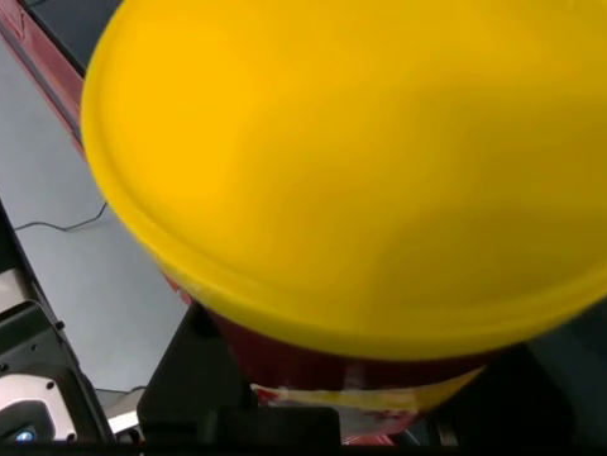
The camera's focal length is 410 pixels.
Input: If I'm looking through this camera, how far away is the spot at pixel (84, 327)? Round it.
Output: Depth: 49 in.
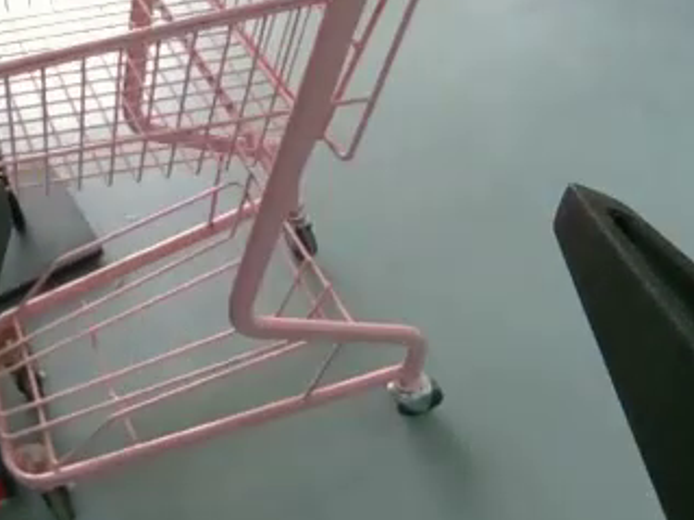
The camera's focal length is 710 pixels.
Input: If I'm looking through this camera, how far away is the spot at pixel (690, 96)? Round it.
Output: Depth: 70 in.
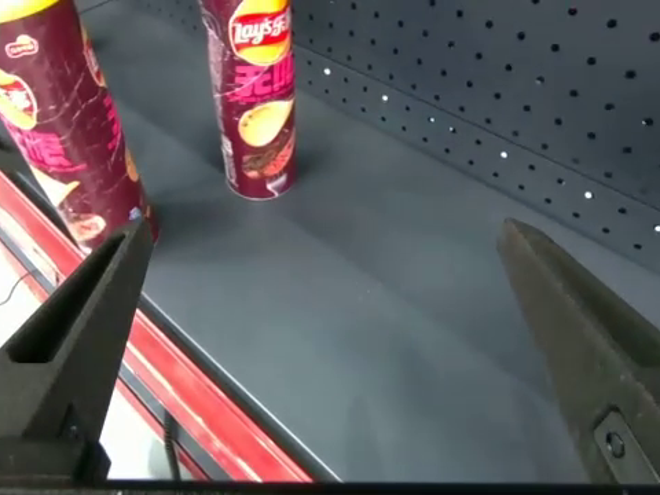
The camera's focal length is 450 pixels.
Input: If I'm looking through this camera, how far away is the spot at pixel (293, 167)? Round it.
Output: Depth: 15 in.
